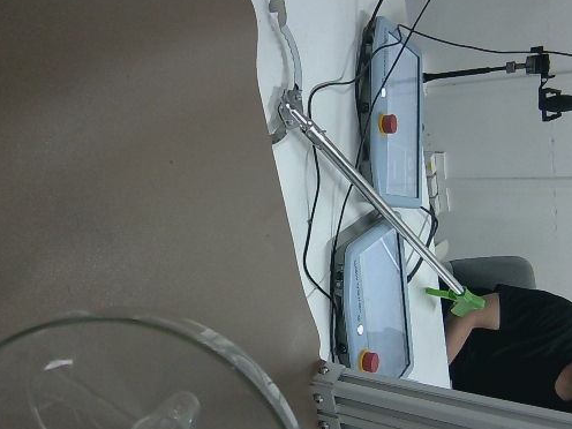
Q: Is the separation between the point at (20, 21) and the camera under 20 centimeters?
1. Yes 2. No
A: 2. No
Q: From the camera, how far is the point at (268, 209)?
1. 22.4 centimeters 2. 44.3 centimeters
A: 2. 44.3 centimeters
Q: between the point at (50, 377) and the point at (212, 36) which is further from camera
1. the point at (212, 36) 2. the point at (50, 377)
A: 1. the point at (212, 36)
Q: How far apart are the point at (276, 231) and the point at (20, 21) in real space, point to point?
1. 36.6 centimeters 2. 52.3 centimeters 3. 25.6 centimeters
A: 3. 25.6 centimeters
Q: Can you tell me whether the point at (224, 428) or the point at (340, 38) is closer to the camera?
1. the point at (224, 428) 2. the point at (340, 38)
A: 1. the point at (224, 428)
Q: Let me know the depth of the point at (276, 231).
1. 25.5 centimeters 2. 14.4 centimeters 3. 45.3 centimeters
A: 3. 45.3 centimeters
